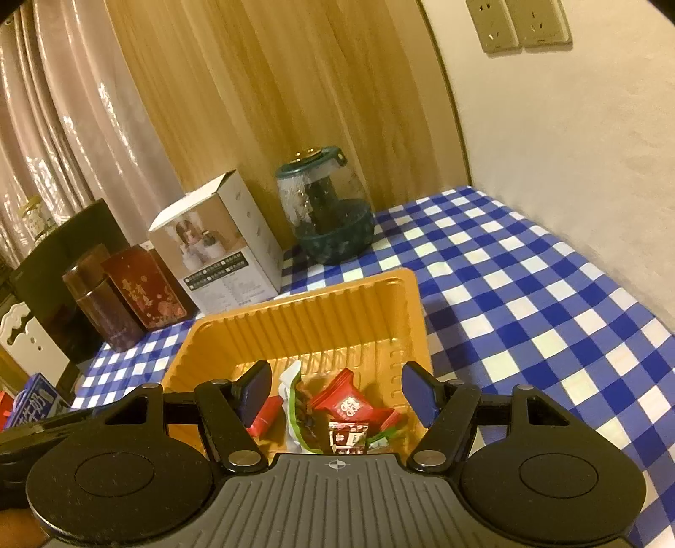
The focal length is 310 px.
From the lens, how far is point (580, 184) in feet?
0.876

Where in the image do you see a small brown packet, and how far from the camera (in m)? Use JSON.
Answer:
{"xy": [348, 439], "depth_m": 0.226}

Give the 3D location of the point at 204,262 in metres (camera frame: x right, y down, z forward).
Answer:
(-0.193, -0.042, 0.431)

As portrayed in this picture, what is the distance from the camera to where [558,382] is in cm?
21.0

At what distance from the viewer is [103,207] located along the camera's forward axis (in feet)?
2.537

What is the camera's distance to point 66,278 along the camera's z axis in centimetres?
42.6

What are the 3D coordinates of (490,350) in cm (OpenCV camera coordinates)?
(14.3, 5.5, 26.7)

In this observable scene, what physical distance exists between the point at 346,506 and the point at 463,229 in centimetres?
45.7

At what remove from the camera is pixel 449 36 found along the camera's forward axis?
362 millimetres

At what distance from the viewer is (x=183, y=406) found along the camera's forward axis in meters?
0.081

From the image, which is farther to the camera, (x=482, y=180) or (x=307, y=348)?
(x=482, y=180)

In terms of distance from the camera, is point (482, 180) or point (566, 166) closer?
point (566, 166)

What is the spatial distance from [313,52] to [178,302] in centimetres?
48.3

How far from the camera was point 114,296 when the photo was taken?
1.586ft

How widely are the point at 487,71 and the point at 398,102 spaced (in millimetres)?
172

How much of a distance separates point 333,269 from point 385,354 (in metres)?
0.198

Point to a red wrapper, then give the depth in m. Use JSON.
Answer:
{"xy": [344, 403], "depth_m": 0.249}

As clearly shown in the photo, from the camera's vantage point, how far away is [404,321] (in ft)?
0.947

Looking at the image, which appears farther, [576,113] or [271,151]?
[271,151]
